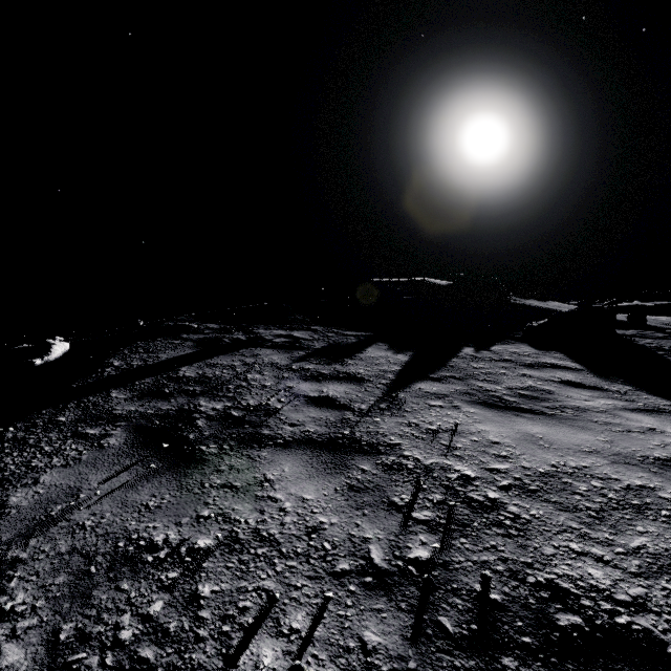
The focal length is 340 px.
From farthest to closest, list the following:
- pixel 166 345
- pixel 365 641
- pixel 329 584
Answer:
pixel 166 345 → pixel 329 584 → pixel 365 641

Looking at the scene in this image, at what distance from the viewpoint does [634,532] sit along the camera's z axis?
213 centimetres

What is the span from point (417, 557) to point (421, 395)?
2.96m

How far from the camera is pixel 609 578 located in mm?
1812

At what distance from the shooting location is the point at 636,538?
2080 mm

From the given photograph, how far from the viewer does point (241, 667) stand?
140 cm

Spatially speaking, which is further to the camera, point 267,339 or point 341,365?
point 267,339

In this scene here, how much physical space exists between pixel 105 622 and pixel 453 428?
3.20 meters

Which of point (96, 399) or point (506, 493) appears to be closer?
point (506, 493)

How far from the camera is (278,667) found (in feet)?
4.60

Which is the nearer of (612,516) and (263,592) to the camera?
(263,592)

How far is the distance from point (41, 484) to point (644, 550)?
13.9 feet

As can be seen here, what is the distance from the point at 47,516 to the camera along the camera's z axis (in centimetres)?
232

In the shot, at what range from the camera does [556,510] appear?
235 cm

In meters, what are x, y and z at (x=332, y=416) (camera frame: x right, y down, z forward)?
(-0.03, 0.99, 4.07)

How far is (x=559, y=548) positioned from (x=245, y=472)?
2277 mm

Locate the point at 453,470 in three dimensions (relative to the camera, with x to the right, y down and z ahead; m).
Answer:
(1.01, 1.16, 2.88)

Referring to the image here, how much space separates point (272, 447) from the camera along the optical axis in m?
3.31

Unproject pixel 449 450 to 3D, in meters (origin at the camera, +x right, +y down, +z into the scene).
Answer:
(1.09, 1.10, 3.22)

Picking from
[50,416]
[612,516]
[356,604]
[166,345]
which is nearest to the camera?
[356,604]

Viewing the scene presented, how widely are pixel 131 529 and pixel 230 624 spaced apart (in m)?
1.03

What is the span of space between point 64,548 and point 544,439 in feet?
13.1

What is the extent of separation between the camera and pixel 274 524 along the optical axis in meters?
2.24
